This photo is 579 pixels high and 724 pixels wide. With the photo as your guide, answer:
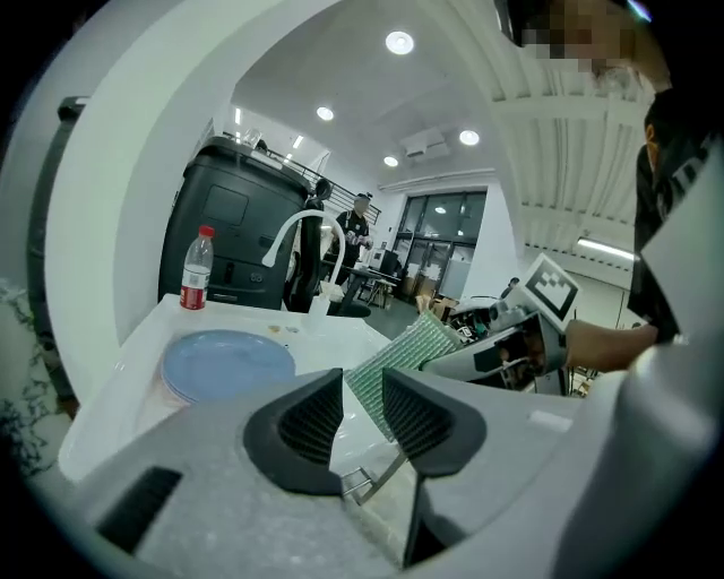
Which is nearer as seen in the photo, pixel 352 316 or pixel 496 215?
pixel 352 316

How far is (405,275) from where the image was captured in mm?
6337

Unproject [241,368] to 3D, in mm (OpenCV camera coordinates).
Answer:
(-252, 171, 293)

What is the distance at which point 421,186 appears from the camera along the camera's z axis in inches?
230.95

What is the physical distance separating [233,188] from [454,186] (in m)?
6.481

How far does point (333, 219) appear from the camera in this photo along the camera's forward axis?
1.500 feet

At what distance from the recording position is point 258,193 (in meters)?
0.582

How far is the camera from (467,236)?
15.965 ft

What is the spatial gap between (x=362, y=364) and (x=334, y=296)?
0.970 meters

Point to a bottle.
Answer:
(195, 270)

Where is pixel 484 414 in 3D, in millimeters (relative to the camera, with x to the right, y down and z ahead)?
(46, 48, 47)

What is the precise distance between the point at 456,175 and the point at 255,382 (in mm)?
6758

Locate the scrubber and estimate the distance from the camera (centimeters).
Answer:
(402, 356), 17.6 centimeters

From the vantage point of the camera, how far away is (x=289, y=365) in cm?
32.3

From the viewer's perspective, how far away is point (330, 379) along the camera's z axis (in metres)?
0.092

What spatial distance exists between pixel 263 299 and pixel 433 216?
21.787 feet

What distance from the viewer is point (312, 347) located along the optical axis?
47.3 centimetres

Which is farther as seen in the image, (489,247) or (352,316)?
(489,247)

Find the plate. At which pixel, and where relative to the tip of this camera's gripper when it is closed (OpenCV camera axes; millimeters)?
(227, 363), offset (-289, 108, 175)
